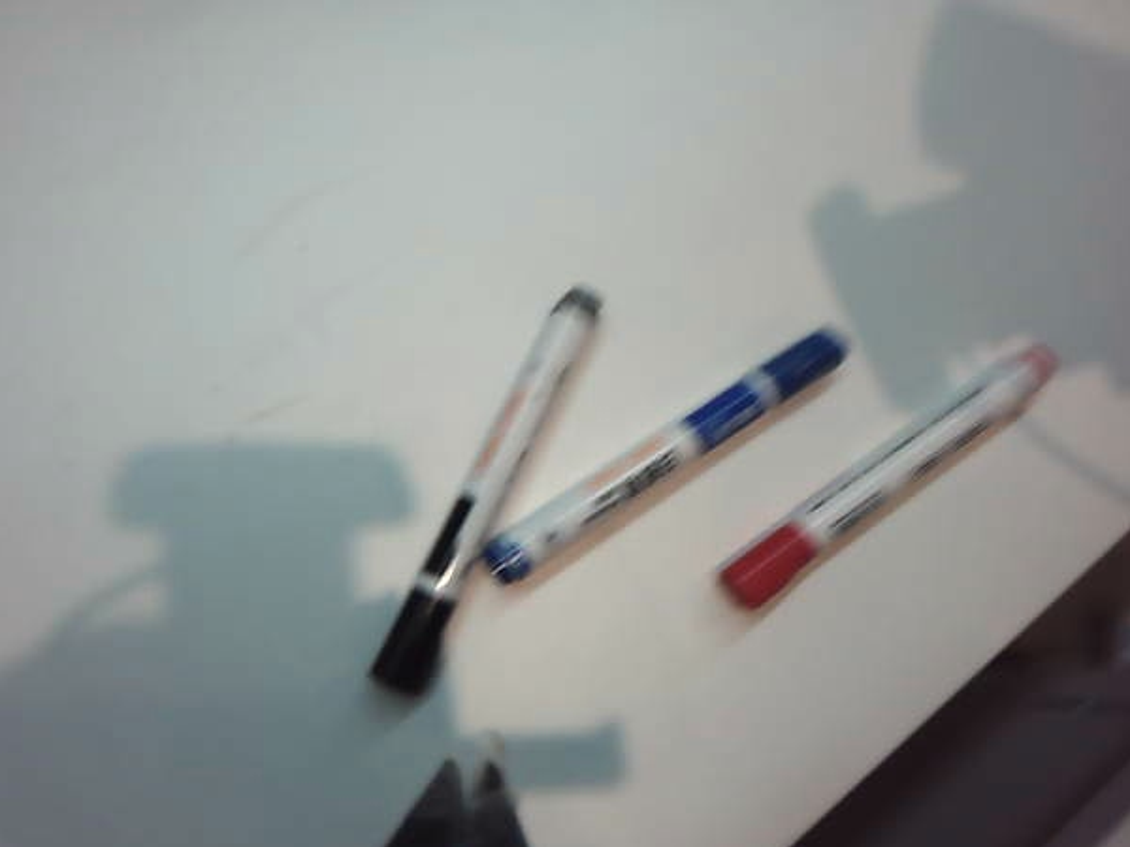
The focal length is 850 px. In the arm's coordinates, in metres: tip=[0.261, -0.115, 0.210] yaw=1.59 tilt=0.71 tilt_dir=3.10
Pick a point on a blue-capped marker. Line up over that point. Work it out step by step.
Blue-capped marker: pixel (554, 526)
Where the gripper would land: (484, 683)
Error right in the image ≈ 0.020 m
Error up in the image ≈ 0.050 m
Image right, in the arm's axes = (cos(yaw), sin(yaw)) = (cos(1.59), sin(1.59)) = (-0.019, 1.000)
Image up, in the arm's axes = (-sin(yaw), cos(yaw)) = (-1.000, -0.019)
Move = error right × image right + error up × image up = 0.020 × (-0.019, 1.000) + 0.050 × (-1.000, -0.019) = (-0.050, 0.019) m
New position = tip + move = (0.261, -0.115) + (-0.050, 0.019) = (0.211, -0.096) m
Length of the move = √((-0.050)² + 0.019²) = 0.053 m
Already lined up (within 0.02 m)? 0.053 ≥ 0.02, so no
